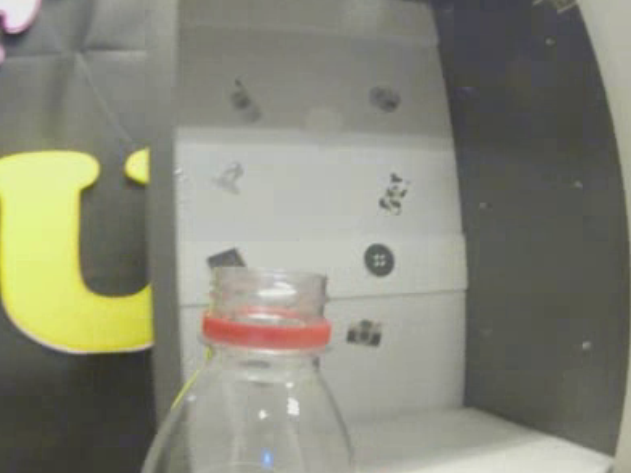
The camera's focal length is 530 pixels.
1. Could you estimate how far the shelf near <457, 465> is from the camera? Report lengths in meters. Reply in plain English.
From where the picture was taken, the shelf near <457, 465> is about 0.422 meters away.
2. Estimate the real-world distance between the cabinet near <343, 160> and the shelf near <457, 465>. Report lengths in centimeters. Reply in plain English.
From the cabinet near <343, 160> to the shelf near <457, 465> it is 41.1 centimeters.
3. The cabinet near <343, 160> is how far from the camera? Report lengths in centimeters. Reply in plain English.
The cabinet near <343, 160> appears at a camera distance of 62.2 centimeters.
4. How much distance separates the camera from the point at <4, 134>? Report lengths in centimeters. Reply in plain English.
Relative to the camera, the point at <4, 134> sits at a depth of 64.9 centimeters.
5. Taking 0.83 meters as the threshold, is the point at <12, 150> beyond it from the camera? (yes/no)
no
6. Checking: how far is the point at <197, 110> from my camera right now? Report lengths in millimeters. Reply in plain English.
In this image, the depth of the point at <197, 110> is roughly 576 millimeters.
